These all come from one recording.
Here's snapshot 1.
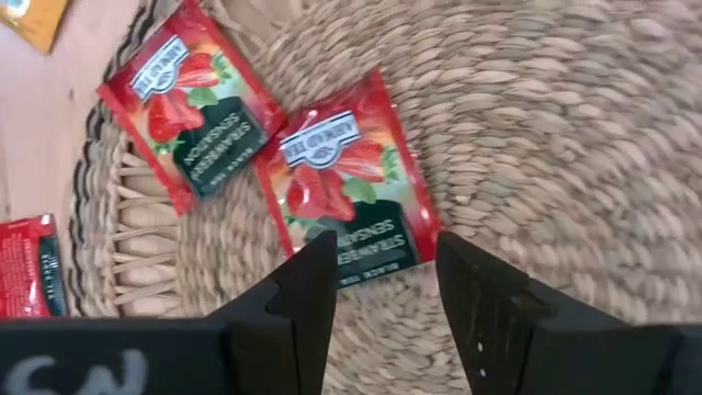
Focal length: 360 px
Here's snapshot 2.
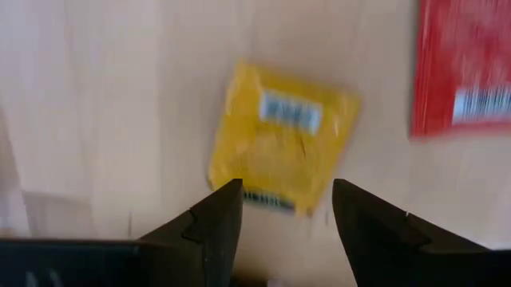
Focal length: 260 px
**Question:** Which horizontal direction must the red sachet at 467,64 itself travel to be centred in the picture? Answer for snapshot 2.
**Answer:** left

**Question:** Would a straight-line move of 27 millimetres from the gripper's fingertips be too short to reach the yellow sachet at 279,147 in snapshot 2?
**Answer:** yes

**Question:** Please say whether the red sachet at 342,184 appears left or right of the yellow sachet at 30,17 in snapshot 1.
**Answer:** right

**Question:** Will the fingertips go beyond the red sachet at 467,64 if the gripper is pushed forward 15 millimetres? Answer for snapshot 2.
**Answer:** no

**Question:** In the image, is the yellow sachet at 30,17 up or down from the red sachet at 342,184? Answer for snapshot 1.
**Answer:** up

